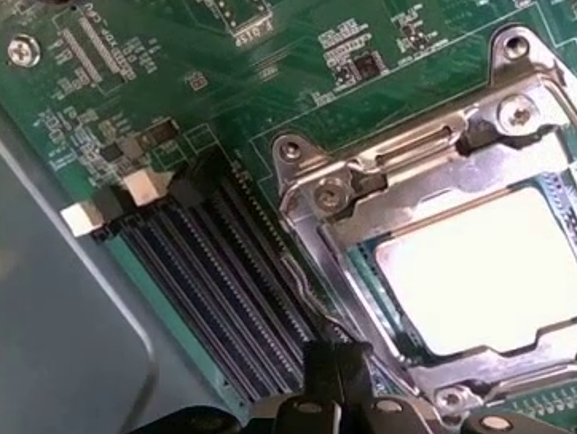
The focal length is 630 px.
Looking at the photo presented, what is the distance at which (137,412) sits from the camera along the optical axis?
0.17 m

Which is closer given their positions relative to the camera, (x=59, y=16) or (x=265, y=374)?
(x=59, y=16)

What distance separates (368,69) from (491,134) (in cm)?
3.1

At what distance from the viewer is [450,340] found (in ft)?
0.54

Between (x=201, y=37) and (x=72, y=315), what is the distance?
78 mm

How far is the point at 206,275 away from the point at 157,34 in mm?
65

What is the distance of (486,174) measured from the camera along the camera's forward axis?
139 mm

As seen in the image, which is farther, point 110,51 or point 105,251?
point 105,251

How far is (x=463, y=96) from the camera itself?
13.9cm

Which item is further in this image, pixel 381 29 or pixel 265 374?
pixel 265 374

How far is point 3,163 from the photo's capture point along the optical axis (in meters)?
0.16

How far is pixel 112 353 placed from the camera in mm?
171

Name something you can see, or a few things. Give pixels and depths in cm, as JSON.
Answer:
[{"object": "green motherboard", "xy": [257, 15], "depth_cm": 13.8}, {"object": "cpu", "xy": [494, 275], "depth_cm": 15.2}]

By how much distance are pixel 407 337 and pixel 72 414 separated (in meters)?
0.09

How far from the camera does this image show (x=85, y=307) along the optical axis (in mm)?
168

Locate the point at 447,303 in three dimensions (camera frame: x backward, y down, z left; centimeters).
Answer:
(-15.9, 2.1, -4.0)

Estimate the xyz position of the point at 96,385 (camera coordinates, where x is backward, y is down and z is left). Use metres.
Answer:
(-0.162, 0.042, 0.049)

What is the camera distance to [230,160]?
158 millimetres
